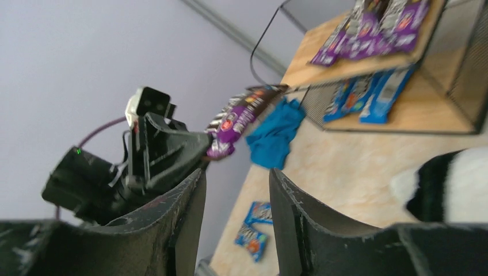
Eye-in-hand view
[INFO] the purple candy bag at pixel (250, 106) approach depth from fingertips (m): 0.089
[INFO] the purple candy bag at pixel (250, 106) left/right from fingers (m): 0.010 to the right
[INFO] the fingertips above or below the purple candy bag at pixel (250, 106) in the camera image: below
